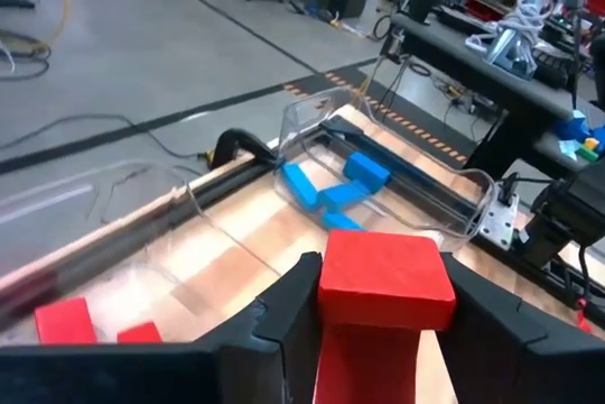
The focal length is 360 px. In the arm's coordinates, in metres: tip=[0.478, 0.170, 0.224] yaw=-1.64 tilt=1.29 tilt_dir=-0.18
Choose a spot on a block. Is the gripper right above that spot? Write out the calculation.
Block: pixel (385, 282)
Where the gripper would land: (378, 268)
Offset right in the image ≈ -0.007 m
Offset up in the image ≈ -0.020 m
Image right, in the arm's axes = (cos(yaw), sin(yaw)) = (cos(-1.64), sin(-1.64)) = (-0.069, -0.998)
Image up, in the arm's axes = (-sin(yaw), cos(yaw)) = (0.998, -0.069)
Move = offset right × image right + offset up × image up = -0.007 × (-0.069, -0.998) + (-0.020) × (0.998, -0.069) = (-0.019, 0.008) m
Goal = tip + move = (0.478, 0.170) + (-0.019, 0.008) = (0.459, 0.178) m
Length of the move = √((-0.019)² + 0.008²) = 0.021 m
Lined up (within 0.02 m)? 0.021 ≥ 0.02, so no
